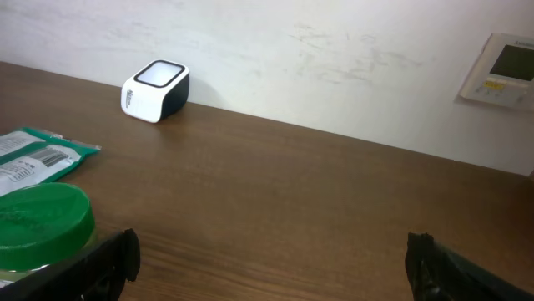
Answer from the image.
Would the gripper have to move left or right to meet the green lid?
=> left
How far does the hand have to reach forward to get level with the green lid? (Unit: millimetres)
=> around 80mm
